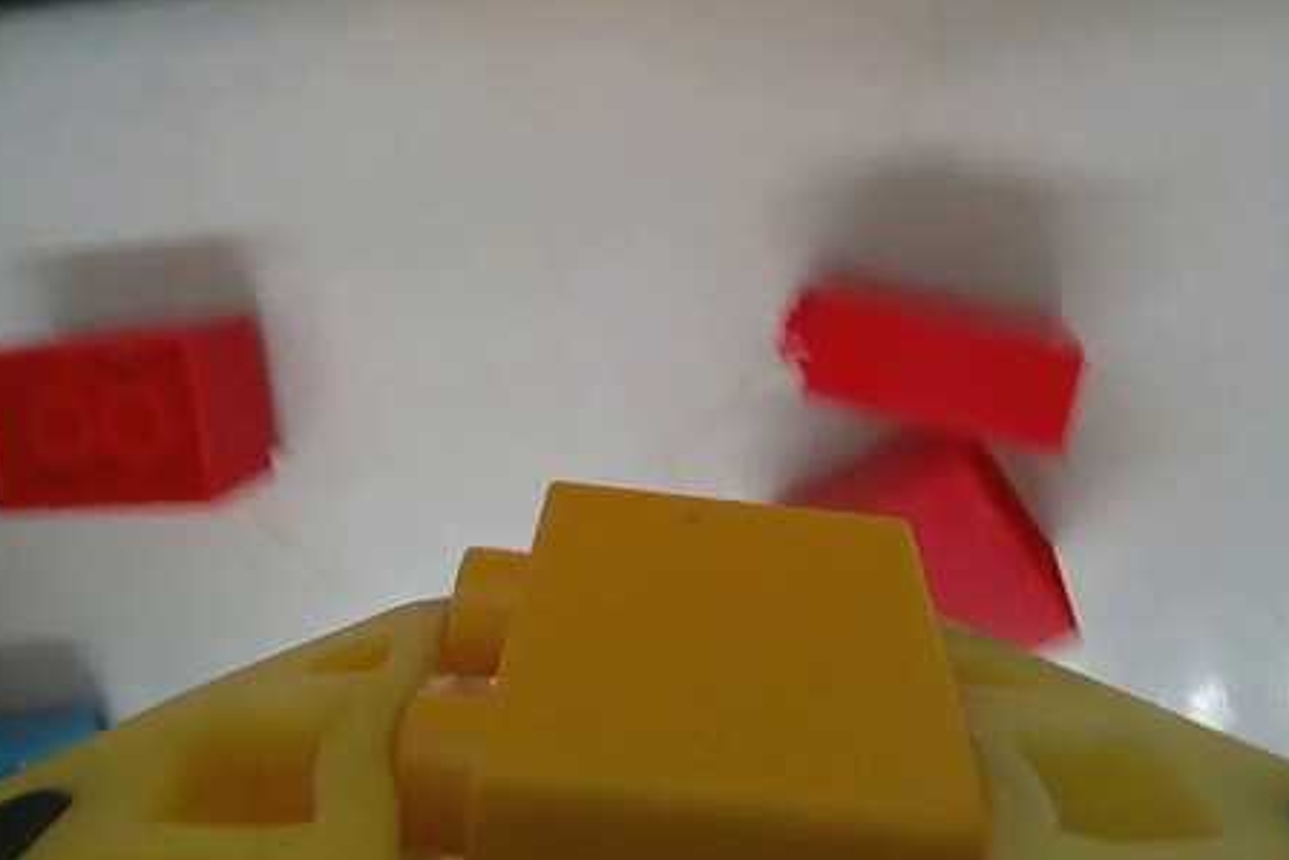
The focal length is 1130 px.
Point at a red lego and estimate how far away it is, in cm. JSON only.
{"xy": [148, 415], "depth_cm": 20.1}
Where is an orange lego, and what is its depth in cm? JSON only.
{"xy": [712, 766], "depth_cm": 6.0}
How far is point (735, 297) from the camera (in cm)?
19.8
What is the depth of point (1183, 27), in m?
0.176
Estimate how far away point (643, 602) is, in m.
0.071
